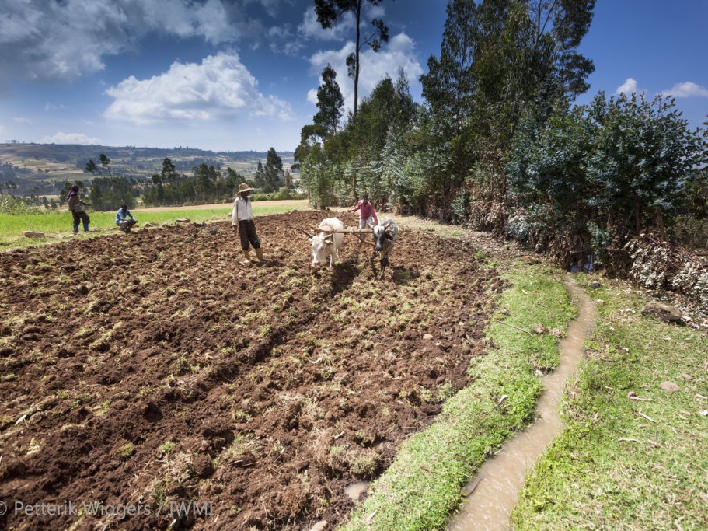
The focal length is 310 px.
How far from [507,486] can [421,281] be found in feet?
17.0

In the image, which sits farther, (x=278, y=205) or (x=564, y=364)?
(x=278, y=205)

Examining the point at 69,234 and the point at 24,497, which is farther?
the point at 69,234

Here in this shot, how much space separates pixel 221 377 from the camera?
443 cm

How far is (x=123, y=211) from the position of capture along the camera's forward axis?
43.8 ft

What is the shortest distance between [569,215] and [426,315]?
5.81 meters

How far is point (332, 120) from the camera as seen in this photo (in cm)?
4027

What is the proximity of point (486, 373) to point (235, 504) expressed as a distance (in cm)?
339

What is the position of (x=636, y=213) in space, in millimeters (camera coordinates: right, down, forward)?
(6712, -1233, 7113)

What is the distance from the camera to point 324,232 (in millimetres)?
8131

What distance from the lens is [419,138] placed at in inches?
672

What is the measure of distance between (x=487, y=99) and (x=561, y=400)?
14186mm

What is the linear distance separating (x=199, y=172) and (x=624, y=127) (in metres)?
67.2

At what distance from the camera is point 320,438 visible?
3405mm

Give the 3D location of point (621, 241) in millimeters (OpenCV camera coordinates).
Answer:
(6595, -592, 7412)

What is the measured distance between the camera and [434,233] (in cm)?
1349

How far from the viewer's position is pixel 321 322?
19.5ft

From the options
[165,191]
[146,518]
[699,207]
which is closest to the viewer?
[146,518]

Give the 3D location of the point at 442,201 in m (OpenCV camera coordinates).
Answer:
(4.84, -3.46, 16.82)

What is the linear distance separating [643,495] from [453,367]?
2.32 metres

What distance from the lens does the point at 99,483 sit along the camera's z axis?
9.61 feet

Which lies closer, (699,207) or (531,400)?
(531,400)

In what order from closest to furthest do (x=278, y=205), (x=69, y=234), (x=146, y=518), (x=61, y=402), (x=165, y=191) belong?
(x=146, y=518), (x=61, y=402), (x=69, y=234), (x=278, y=205), (x=165, y=191)
